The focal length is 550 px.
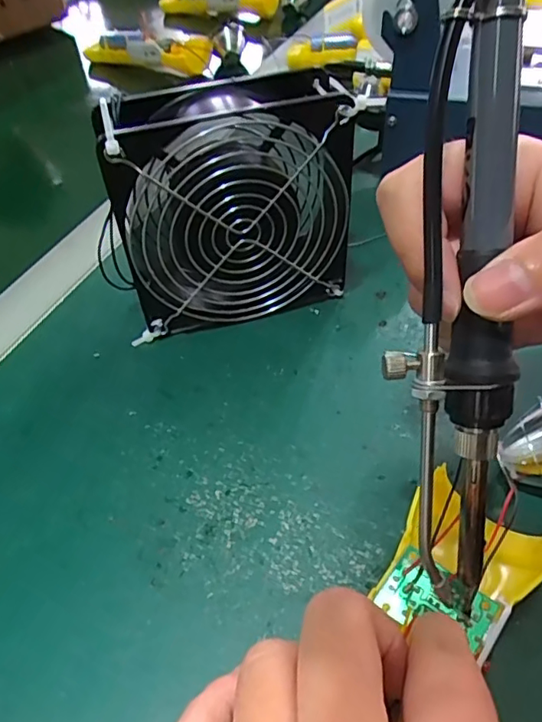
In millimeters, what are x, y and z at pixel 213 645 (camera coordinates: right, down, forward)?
(-22, 110, 211)

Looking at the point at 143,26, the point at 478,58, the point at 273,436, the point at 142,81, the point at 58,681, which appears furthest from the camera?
the point at 143,26

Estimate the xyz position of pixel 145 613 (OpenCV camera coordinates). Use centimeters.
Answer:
(-5.0, 10.1, 21.9)

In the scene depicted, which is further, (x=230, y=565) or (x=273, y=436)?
(x=273, y=436)

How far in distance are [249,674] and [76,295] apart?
27.3cm

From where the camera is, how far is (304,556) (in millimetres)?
231

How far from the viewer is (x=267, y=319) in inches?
12.83

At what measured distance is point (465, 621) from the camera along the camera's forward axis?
0.185 m

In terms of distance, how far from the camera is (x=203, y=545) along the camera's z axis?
0.236m

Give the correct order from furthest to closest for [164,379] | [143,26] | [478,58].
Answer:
1. [143,26]
2. [164,379]
3. [478,58]

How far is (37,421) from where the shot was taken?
0.927ft

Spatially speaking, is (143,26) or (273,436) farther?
(143,26)

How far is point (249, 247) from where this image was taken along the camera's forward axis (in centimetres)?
28.9

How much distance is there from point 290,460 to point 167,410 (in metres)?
0.072

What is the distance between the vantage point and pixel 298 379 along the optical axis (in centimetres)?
29.5

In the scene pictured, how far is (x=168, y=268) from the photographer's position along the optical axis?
28.5 cm

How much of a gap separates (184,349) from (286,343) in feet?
0.193

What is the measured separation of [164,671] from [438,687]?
0.395 feet

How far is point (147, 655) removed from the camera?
20.9 cm

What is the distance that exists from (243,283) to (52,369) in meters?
0.118

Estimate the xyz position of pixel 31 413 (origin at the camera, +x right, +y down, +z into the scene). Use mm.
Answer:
(-125, 27, 287)

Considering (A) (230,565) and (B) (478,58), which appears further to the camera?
(A) (230,565)

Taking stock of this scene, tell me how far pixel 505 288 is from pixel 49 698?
210 mm
